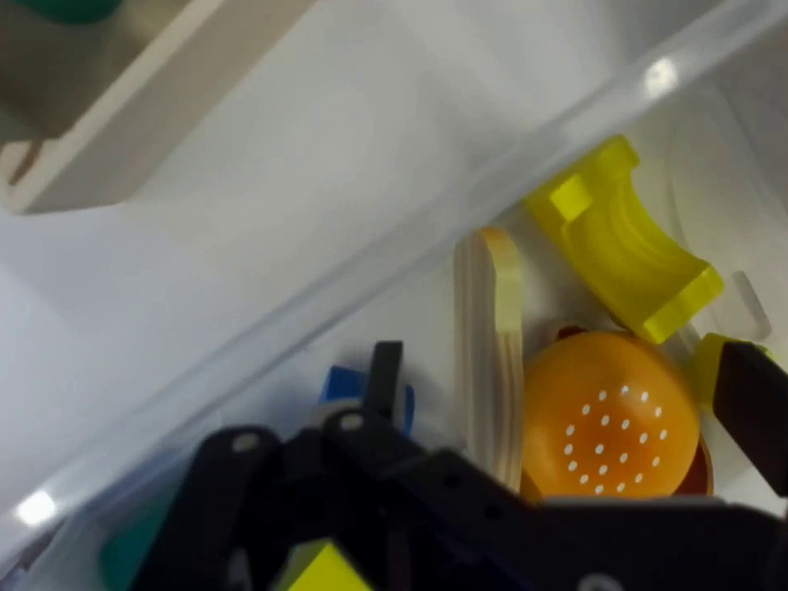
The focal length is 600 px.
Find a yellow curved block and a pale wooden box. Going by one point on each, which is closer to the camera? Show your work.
Yellow curved block: pixel (655, 284), depth ≈ 19.7 cm
Pale wooden box: pixel (60, 105), depth ≈ 17.4 cm
Depths: 17.4 < 19.7
Closer to the camera: pale wooden box
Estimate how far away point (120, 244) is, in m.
0.19
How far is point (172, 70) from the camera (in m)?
0.13
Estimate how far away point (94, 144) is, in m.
0.13
